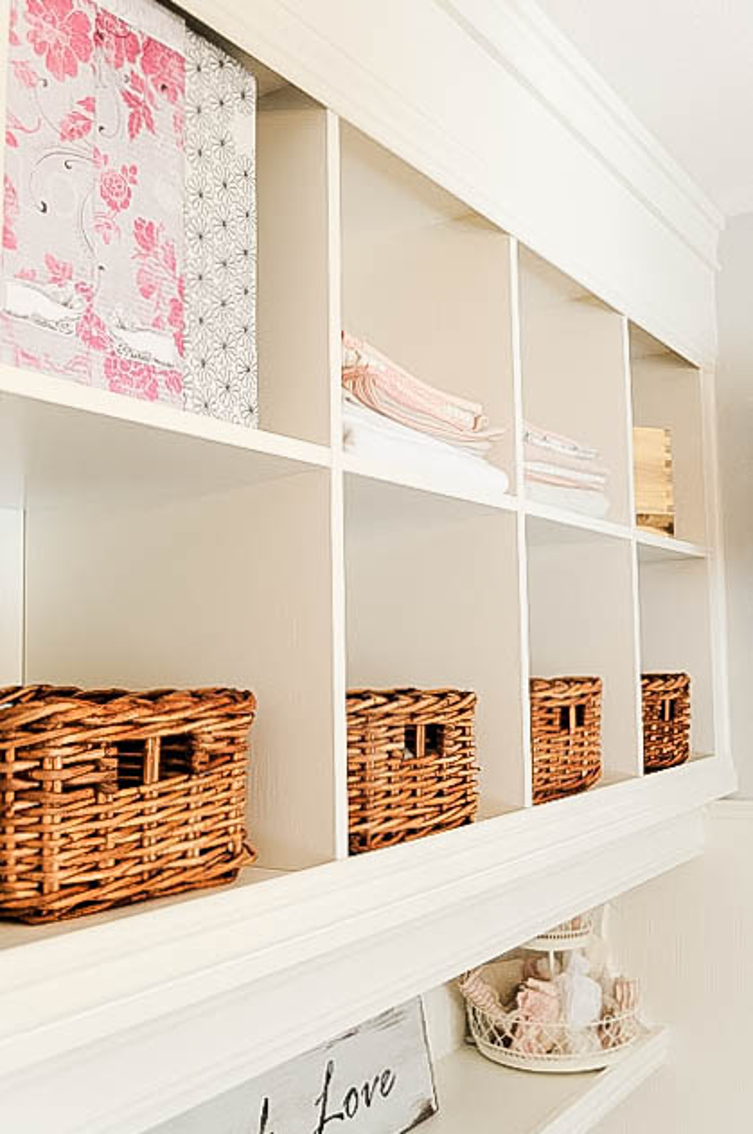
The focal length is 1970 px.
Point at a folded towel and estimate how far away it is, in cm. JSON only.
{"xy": [416, 451], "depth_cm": 250.0}
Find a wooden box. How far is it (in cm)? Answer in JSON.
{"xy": [653, 478], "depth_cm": 345.0}
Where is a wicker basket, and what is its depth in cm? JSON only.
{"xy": [408, 764], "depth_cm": 241.8}
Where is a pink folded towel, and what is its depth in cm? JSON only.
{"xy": [412, 398], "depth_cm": 250.4}
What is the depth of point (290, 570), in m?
2.262
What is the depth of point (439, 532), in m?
2.753
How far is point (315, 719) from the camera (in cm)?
224.2
